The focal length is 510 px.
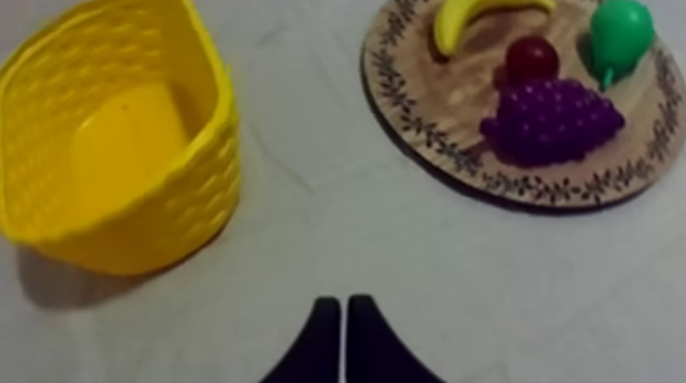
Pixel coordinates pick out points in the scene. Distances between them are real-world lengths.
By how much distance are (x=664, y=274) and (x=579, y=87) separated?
161 mm

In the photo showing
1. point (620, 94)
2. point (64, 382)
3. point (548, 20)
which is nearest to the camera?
point (64, 382)

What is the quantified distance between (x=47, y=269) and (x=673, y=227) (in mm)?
523

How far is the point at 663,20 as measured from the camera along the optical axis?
456mm

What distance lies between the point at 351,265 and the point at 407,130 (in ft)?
0.389

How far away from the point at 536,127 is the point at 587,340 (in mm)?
160

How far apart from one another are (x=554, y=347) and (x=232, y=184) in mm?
252

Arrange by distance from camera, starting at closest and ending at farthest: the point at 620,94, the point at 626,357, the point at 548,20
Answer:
the point at 626,357
the point at 620,94
the point at 548,20

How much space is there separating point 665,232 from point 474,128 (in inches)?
7.11

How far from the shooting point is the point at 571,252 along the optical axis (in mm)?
341

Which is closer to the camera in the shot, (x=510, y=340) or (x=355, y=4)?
(x=510, y=340)

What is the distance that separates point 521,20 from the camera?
466 mm

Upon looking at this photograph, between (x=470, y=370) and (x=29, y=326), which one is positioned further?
(x=29, y=326)

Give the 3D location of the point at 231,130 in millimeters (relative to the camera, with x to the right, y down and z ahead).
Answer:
(-70, -38, 311)

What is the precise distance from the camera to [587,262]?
13.18 inches

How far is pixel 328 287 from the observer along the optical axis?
0.355m

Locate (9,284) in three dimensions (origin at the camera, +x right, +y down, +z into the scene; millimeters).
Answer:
(-300, 84, 377)

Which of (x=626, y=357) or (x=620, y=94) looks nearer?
(x=626, y=357)

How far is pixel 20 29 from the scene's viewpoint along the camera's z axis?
54.4 centimetres

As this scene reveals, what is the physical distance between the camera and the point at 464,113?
0.414 meters

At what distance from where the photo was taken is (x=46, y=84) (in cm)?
39.7

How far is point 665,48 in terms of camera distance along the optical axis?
0.426m

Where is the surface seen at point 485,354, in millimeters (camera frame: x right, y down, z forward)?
(95, 109, 315)
